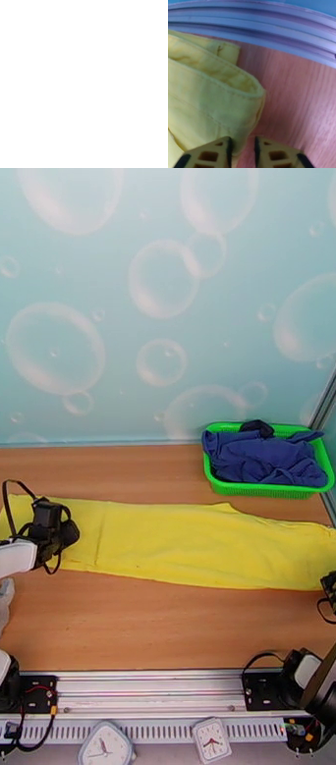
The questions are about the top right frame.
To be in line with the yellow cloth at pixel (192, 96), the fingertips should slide 5cm left.
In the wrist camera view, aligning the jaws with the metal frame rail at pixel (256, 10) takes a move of 1cm right and 9cm up.
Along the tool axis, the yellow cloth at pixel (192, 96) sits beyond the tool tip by 3cm.
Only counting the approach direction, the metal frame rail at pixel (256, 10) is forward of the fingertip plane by 13cm.
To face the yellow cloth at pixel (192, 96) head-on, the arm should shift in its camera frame up.
